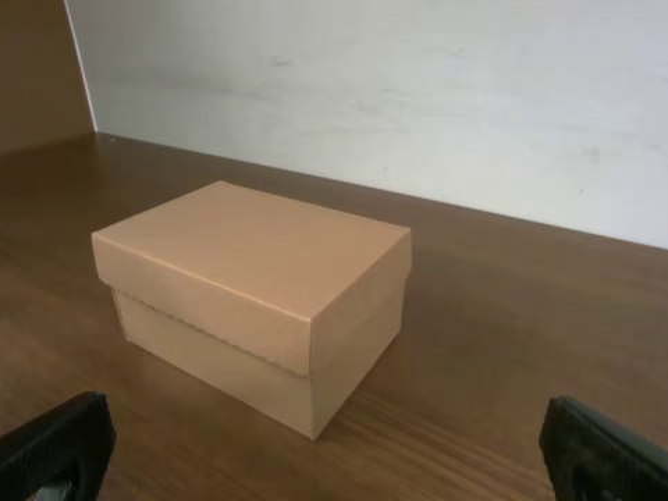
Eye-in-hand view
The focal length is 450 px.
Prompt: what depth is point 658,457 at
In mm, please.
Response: 68 mm.

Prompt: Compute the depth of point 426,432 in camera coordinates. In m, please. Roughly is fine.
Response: 0.30 m.

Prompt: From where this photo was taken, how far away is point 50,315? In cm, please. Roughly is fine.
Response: 41 cm.

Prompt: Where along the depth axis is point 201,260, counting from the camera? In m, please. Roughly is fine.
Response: 0.29 m.

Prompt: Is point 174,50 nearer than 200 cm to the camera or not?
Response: Yes.

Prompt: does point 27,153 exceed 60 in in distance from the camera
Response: No.

